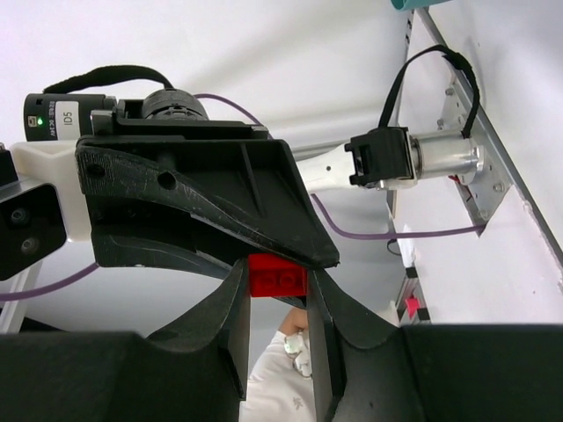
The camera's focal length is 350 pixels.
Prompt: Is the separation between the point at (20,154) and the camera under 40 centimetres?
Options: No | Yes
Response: Yes

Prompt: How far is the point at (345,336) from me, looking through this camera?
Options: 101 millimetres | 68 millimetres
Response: 68 millimetres

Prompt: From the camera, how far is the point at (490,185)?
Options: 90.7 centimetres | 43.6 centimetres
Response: 43.6 centimetres

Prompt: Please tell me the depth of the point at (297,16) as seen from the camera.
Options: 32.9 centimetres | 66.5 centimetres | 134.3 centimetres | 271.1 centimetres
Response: 66.5 centimetres

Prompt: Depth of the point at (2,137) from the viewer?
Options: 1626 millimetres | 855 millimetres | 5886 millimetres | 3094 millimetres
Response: 855 millimetres

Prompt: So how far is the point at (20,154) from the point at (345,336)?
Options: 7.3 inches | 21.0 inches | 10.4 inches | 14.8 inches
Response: 7.3 inches

